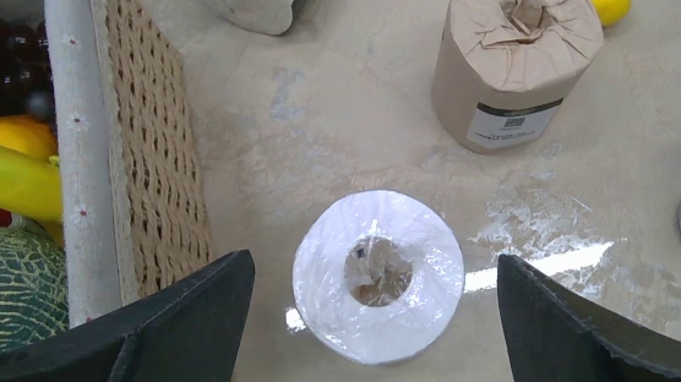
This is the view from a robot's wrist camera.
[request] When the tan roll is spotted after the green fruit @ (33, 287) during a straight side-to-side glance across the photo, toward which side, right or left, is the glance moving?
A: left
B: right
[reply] B
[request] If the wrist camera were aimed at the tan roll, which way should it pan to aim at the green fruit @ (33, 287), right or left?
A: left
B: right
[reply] A
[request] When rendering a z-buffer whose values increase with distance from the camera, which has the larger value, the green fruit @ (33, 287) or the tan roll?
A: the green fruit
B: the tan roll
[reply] B
